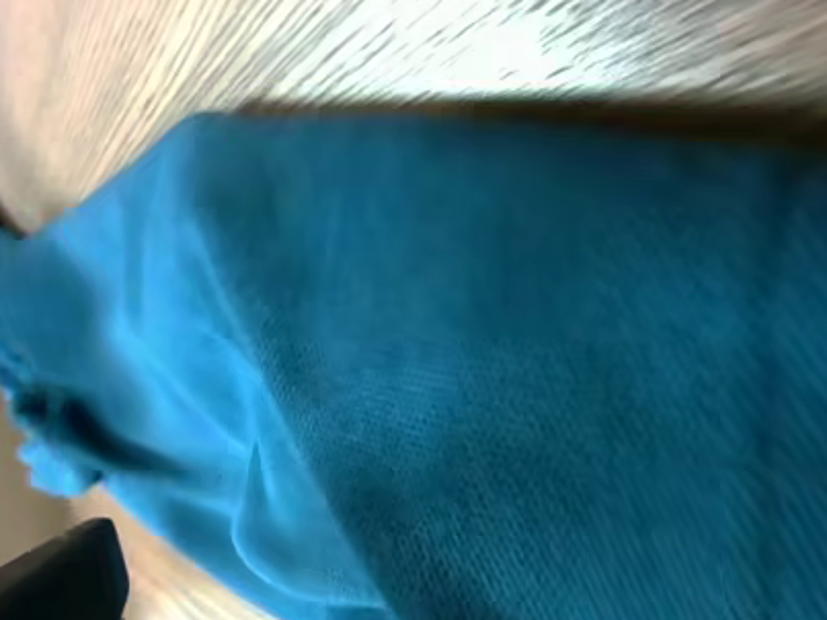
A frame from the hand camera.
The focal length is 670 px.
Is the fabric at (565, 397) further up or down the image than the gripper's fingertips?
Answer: Up
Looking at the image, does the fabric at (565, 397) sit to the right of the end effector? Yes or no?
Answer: Yes
